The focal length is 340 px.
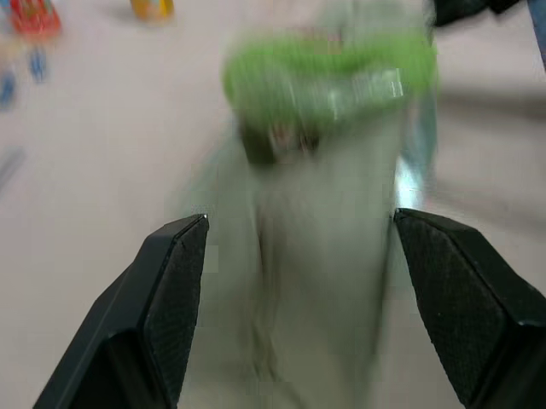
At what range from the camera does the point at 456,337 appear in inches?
2.78

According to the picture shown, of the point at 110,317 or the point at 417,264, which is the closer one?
the point at 110,317

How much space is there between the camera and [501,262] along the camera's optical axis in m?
0.068

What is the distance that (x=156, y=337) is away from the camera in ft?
0.203

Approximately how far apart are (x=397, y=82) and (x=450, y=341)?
0.079 m

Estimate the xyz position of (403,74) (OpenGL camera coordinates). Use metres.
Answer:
(0.042, 0.042, -0.108)

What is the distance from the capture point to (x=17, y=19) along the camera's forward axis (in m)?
0.458

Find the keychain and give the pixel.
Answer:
[329, 72]

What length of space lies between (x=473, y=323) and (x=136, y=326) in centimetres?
6.3

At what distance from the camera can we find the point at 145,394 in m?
0.063

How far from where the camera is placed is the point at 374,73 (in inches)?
4.28

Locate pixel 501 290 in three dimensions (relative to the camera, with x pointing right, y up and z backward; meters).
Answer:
(0.042, -0.016, -0.061)

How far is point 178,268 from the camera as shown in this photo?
7.5 cm

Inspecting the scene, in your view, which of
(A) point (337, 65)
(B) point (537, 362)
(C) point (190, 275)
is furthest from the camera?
(A) point (337, 65)

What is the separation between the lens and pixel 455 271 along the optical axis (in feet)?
0.235

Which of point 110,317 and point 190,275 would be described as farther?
point 190,275
